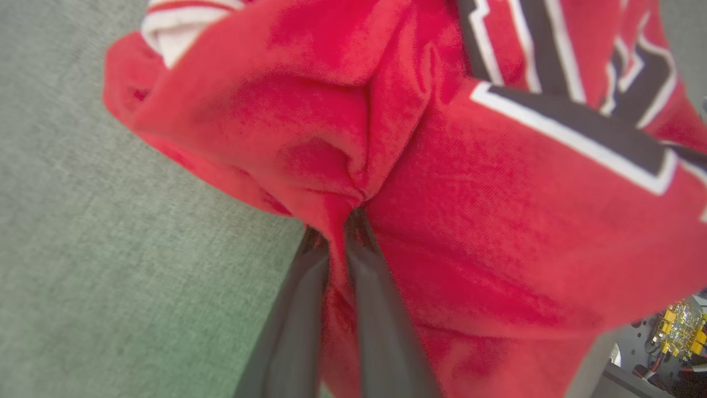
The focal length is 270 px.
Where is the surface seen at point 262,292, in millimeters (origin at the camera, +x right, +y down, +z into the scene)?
(-29, 34, 88)

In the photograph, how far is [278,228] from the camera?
0.09 metres

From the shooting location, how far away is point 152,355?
84 millimetres

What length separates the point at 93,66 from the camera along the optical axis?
0.276ft

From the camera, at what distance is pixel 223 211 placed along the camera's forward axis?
0.09 metres

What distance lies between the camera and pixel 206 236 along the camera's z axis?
3.38 inches

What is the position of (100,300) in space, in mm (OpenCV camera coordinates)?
(-80, 35, 82)

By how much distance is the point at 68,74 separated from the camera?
83 mm

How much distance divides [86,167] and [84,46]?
4.1cm

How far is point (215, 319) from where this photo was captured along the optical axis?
8.6 cm

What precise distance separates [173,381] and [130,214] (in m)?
0.06

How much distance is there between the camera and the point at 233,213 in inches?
3.44

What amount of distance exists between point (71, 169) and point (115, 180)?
0.049ft

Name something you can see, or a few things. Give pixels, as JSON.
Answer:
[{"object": "shirt", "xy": [469, 249]}]
